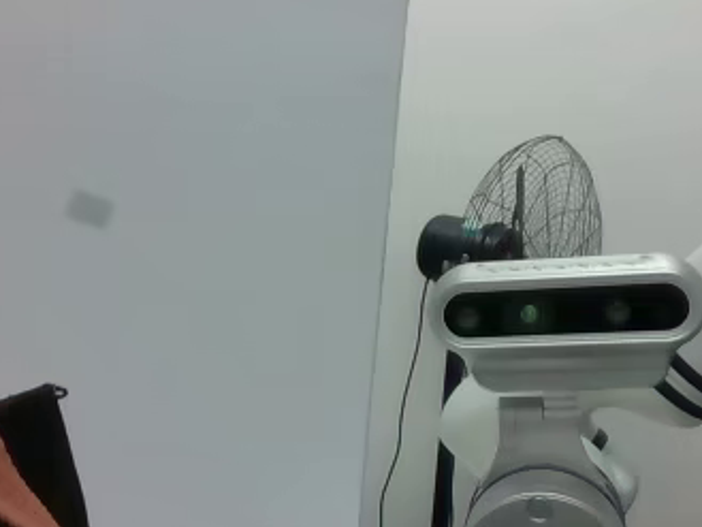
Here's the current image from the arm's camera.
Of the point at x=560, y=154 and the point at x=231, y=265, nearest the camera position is the point at x=231, y=265.
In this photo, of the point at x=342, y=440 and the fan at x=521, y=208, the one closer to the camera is the point at x=342, y=440.
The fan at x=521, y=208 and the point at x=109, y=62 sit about 1.7 m from each other.
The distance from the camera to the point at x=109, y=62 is 0.9 m.
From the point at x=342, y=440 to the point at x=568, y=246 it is 1.7 m.
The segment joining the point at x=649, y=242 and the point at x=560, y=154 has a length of 0.2 m.
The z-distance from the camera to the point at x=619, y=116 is 2.4 m.
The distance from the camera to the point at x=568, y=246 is 2.5 m.
